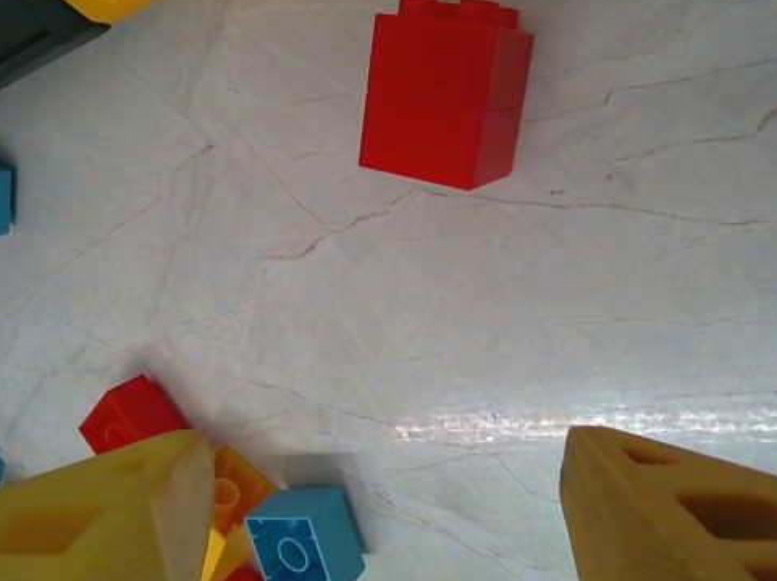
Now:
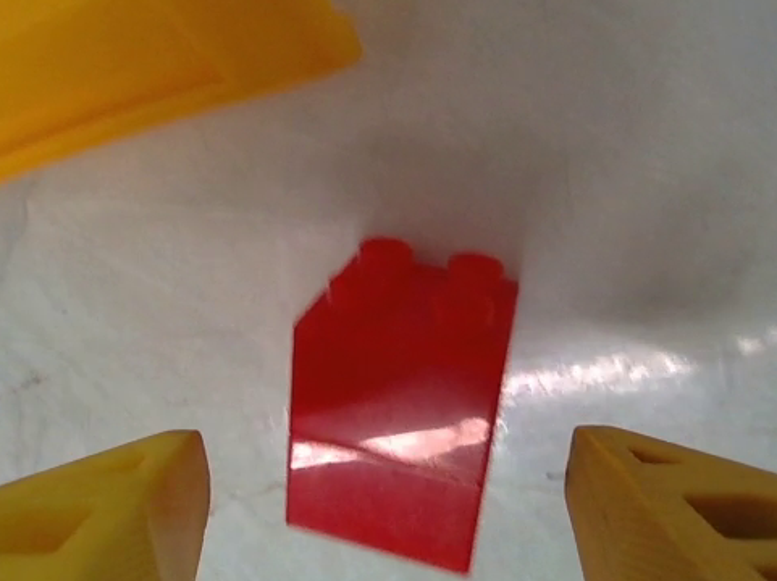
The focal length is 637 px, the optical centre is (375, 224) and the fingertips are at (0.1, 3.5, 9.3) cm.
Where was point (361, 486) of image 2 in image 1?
[407, 127]
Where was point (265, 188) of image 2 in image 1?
out of view
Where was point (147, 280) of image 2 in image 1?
[293, 60]
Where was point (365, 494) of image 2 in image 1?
[410, 134]
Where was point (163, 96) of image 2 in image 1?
out of view
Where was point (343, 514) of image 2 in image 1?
[394, 150]
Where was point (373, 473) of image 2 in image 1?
[416, 114]
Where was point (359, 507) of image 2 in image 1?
[405, 144]
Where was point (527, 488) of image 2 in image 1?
[533, 202]
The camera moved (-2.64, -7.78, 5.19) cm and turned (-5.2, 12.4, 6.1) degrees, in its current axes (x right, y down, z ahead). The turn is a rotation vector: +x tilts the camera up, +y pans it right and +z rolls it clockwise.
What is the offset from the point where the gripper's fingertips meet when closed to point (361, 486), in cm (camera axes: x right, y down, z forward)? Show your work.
Same point in image 1: (407, 127)
Lens distortion: small
Corrected for the turn = (407, 127) rotated by (5.2, -12.4, -6.1) degrees = (253, 69)
Disparity in y = 69 - 486 = -417 px
Pixels from centre = 69 - 224 = -155 px
Depth = (focal length * move down - pixels from centre * move ahead) / disparity = (637 * (-7.78) - (-155) * 5.19) / (-417) = (-4955.86 - (-804.45)) / (-417) = -4151.41 / (-417) = 10.0 cm
Right of the camera = (x - centre x) * depth / focal length = (361 - 375) * 10.0 / 637 = -0.2 cm
Down from the camera = (y - centre y) * depth / focal length = (486 - 224) * 10.0 / 637 = 4.1 cm
Offset = (right, down, depth) - fingertips = (-0.2, 4.1, 10.0) - (0.1, 3.5, 9.3) = (-0.3, 0.6, 0.7) cm
Between the fingers? yes
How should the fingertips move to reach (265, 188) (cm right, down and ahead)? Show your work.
Same point in image 1: out of view, so can't triangulate
Estimated depth: about 12.3 cm
Right of the camera = (x - centre x) * depth / focal length = (265 - 375) * 12.3 / 637 = -2.1 cm
Down from the camera = (y - centre y) * depth / focal length = (188 - 224) * 12.3 / 637 = -0.7 cm
Offset = (right, down, depth) - fingertips = (-2.1, -0.7, 12.3) - (0.1, 3.5, 9.3) = (-2.2, -4.2, 3.0) cm
Between the fingers? no
